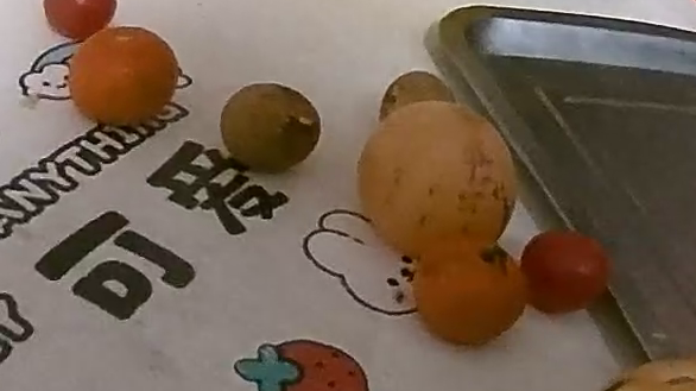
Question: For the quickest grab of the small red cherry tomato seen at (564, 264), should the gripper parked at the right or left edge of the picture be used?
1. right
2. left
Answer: 1.

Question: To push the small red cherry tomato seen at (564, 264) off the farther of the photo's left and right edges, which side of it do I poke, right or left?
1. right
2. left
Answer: 1.

